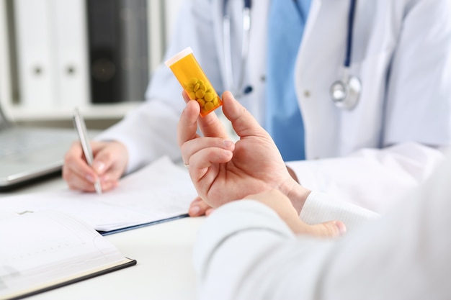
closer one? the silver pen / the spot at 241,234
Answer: the spot at 241,234
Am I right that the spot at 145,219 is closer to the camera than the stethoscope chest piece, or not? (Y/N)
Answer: Y
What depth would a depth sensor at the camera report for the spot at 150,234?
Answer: 32.5 inches
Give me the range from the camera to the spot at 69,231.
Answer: 30.1 inches
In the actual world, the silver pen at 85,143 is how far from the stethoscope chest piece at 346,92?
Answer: 14.8 inches
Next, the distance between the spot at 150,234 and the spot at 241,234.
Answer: 9.0 inches
